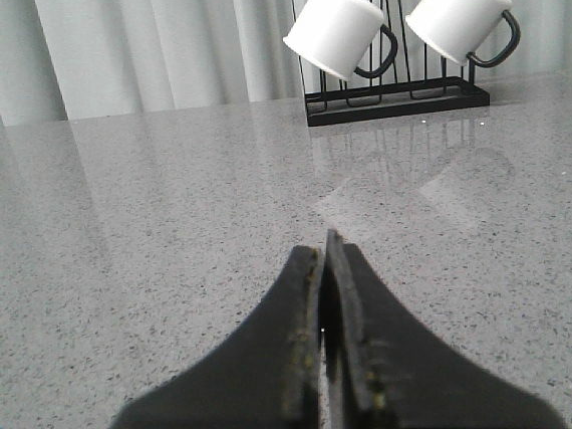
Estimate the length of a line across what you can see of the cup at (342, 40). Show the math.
True span ≈ 8.6 cm
Opposite edges: (324, 70), (368, 1)
Span in the image = sqrt((368 - 324)^2 + (70 - 1)^2) = 82 px
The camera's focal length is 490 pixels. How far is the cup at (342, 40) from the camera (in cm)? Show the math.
Depth = focal length * true span / span in the image = 490 * 8.6 / 82 = 51.4 cm
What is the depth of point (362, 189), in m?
0.411
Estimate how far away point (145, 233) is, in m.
0.377
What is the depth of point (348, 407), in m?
0.072
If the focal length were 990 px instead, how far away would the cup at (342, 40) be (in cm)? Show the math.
Depth = focal length * true span / span in the image = 990 * 8.6 / 82 = 103.8 cm
